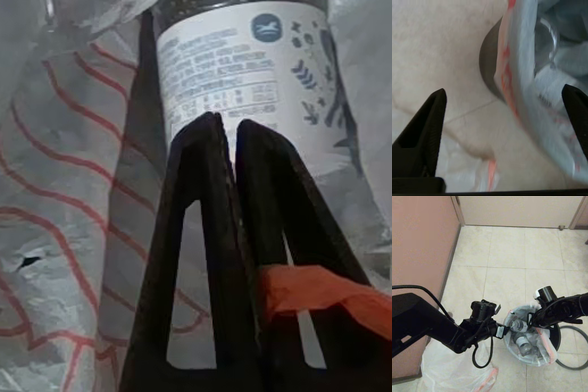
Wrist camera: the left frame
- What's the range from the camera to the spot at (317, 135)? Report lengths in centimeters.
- around 24.1 centimeters
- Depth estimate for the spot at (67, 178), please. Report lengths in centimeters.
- around 22.2 centimeters
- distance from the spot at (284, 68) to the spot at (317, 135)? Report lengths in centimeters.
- around 2.4 centimeters
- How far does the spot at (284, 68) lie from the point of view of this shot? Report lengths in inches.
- around 9.5 inches
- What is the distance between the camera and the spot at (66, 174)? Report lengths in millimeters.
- around 222 millimeters
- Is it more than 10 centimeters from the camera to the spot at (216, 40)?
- yes
